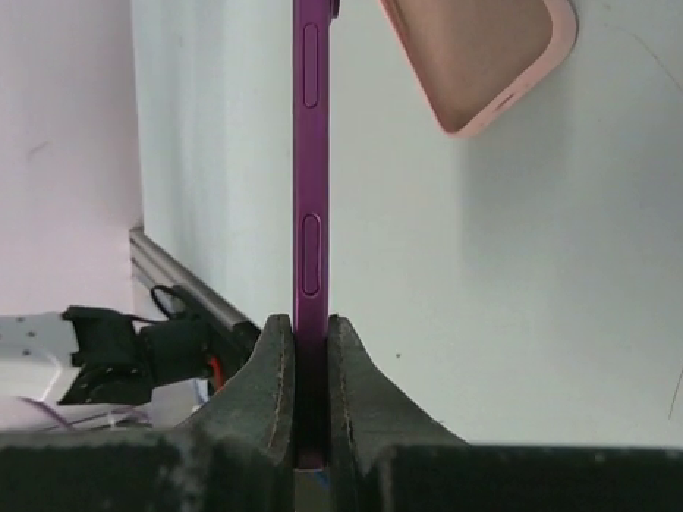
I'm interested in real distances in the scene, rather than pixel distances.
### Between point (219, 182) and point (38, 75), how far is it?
Approximately 0.339 meters.

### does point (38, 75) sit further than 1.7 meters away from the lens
No.

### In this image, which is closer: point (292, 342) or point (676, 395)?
Point (292, 342).

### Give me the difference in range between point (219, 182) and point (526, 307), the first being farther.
Approximately 0.283 meters.

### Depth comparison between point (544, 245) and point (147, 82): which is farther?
Point (147, 82).

